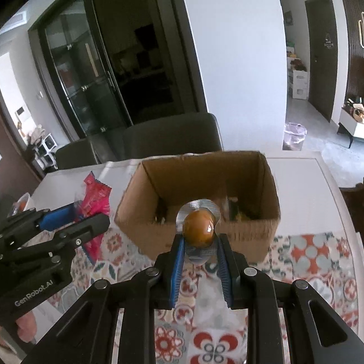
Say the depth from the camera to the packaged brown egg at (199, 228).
10.8 cm

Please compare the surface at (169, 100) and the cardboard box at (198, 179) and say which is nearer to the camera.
the cardboard box at (198, 179)

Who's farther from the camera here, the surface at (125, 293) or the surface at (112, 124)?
the surface at (112, 124)

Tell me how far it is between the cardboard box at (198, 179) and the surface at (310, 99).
335.6 cm

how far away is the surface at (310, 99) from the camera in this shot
224.2 cm

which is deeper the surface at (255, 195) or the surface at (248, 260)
the surface at (255, 195)

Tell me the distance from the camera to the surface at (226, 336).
19.6 cm

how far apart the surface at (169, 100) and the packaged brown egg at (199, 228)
155.9 cm

